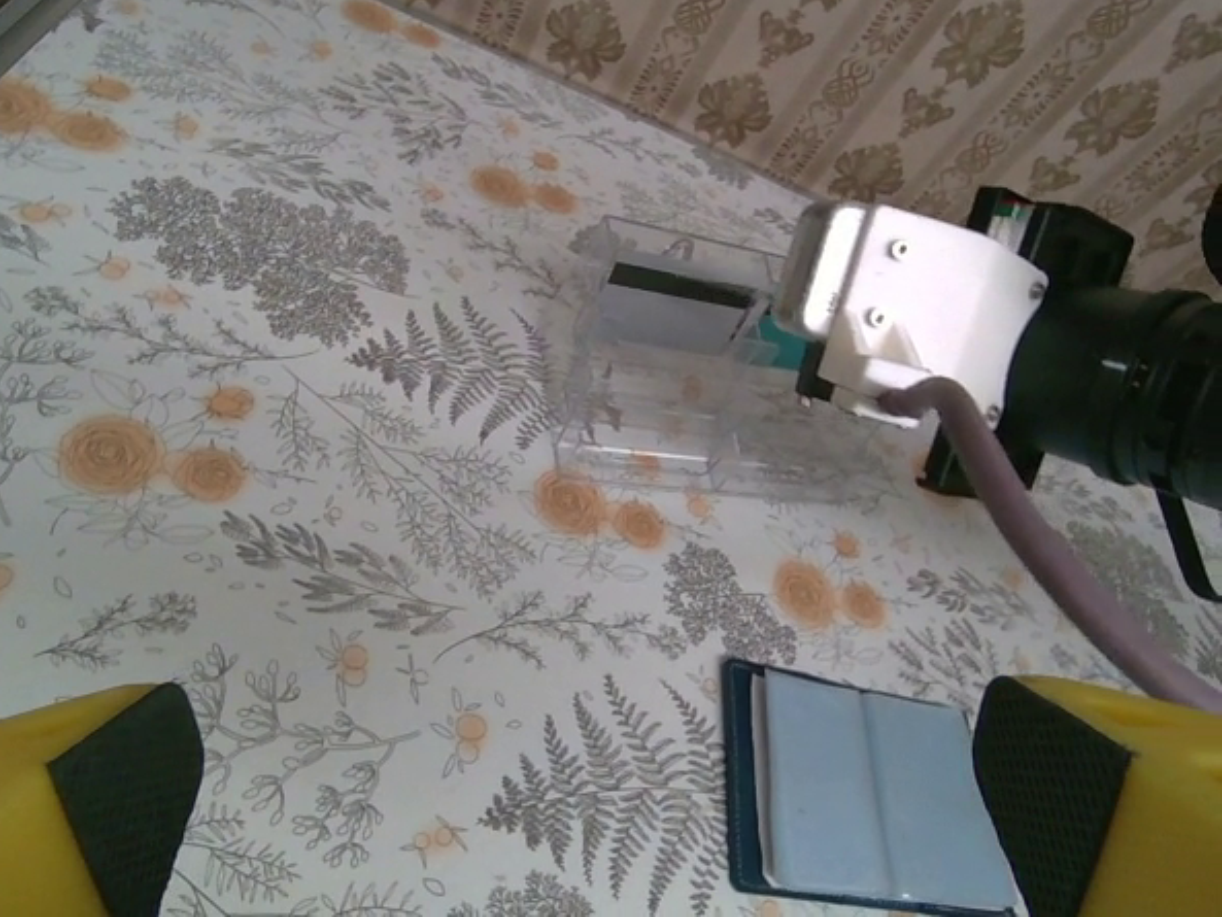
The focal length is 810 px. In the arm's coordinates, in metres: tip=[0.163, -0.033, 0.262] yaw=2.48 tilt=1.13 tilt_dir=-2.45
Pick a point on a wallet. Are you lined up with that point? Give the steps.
Wallet: at (858, 808)
Going straight down, the gripper lands at: (289, 913)
Offset right in the image ≈ 0.253 m
Offset up in the image ≈ 0.049 m
Image right, in the arm's axes = (cos(yaw), sin(yaw)) = (cos(2.48), sin(2.48)) = (-0.789, 0.614)
Image up, in the arm's axes = (-sin(yaw), cos(yaw)) = (-0.614, -0.789)
Move = offset right × image right + offset up × image up = 0.253 × (-0.789, 0.614) + 0.049 × (-0.614, -0.789) = (-0.230, 0.117) m
Goal = tip + move = (0.163, -0.033) + (-0.230, 0.117) = (-0.067, 0.084) m
Length of the move = √((-0.230)² + 0.117²) = 0.258 m
Lined up (within 0.02 m)? 0.258 ≥ 0.02, so no
